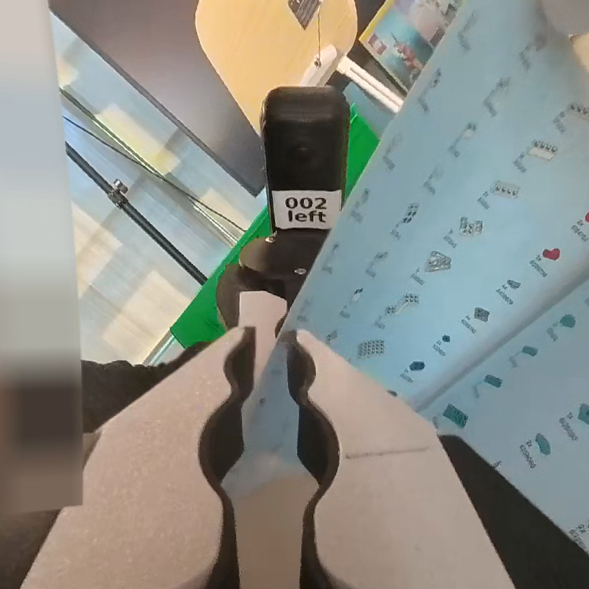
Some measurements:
<question>Give the depth of the spot at (414, 3) relative to the camera. (Unit: inches) Say it as you would aloud.</question>
<answer>twenty-three inches</answer>
<question>Give the depth of the spot at (475, 277) relative to the camera. (Unit: inches) Say it as you would aloud.</question>
<answer>eight inches</answer>
<question>Give the depth of the spot at (509, 540) relative to the camera. (Unit: inches) Say it as you would aloud.</question>
<answer>three inches</answer>
